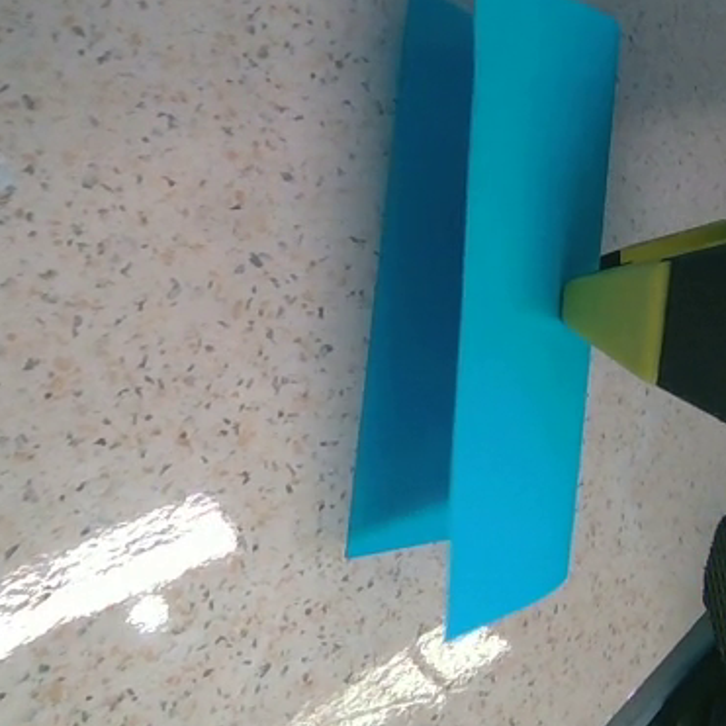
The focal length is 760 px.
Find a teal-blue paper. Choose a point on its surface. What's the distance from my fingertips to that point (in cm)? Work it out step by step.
Where the fingertips would meet: pixel (342, 544), depth ≈ 9.3 cm
Teal-blue paper: pixel (478, 374), depth ≈ 22.3 cm
Ahead = object depth - fingertip depth = 22.3 - 9.3 = 13.0 cm
Right of the fingertips ≈ 4.1 cm
Down from the fingertips ≈ -0.2 cm
Straight-line distance = √(ahead² + right² + down²) = √(13.0² + 4.1² + (-0.2)²) = 13.6 cm
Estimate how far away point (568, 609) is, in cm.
34.0
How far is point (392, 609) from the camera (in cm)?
25.9
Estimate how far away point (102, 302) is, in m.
0.184
